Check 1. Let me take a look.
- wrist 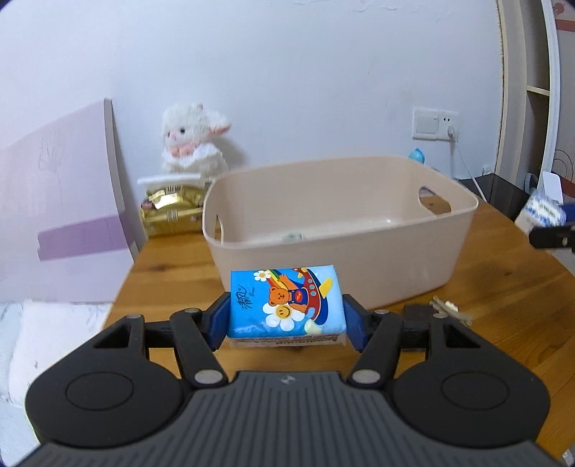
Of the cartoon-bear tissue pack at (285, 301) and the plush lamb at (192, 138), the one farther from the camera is the plush lamb.
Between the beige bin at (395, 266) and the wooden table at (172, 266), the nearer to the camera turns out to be the beige bin.
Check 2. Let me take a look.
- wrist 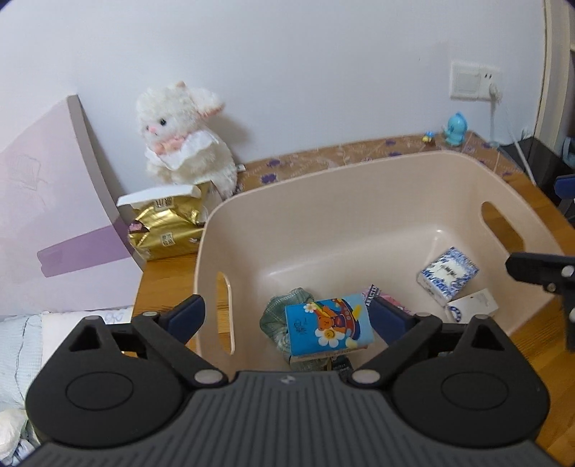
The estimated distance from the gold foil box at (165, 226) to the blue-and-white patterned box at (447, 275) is 37.2 cm.
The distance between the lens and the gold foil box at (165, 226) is 36.0 cm.
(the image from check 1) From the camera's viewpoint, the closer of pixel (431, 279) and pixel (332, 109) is pixel (431, 279).
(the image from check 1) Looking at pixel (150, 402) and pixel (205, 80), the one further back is pixel (205, 80).
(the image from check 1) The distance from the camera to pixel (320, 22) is 48.6 cm.
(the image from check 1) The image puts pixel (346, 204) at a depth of 41.8 cm.
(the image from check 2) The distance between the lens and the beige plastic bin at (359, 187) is 27.5 cm.
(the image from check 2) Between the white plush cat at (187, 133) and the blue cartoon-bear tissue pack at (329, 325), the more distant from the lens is the white plush cat.
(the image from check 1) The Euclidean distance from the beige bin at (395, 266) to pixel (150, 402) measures 23.3 cm.
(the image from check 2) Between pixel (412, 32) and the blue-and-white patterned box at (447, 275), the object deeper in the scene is pixel (412, 32).
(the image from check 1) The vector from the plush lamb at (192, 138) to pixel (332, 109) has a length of 34.3 cm.
